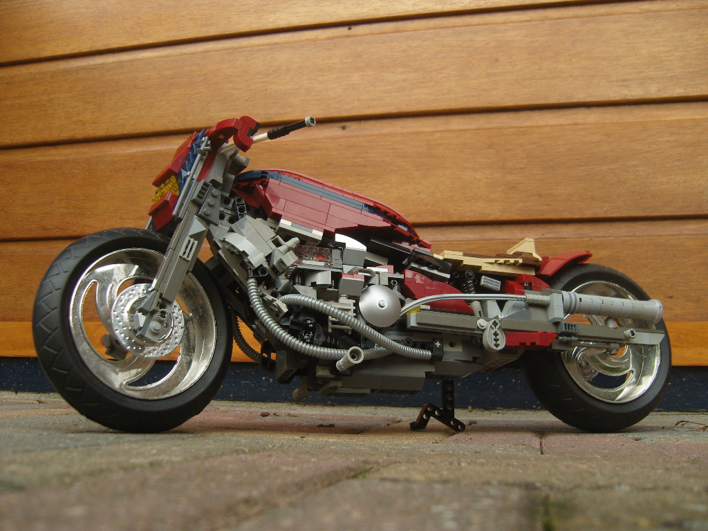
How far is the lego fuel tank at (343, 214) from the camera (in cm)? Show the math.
Edge pixels: (232, 189), (430, 245)
True size ≈ 16.1 cm
Size in the image = √((430 − 232)² + (245 − 189)²) = 206 px
Focal length ≈ 690 px
Depth = focal length × true size / size in the image = 690 × 16.1 / 206 = 53.9 cm
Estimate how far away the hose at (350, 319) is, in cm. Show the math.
Edge pixels: (248, 298), (430, 359)
True size ≈ 13.9 cm
Size in the image = √((430 − 248)² + (359 − 298)²) = 192 px
Depth = focal length × true size / size in the image = 690 × 13.9 / 192 = 50.0 cm
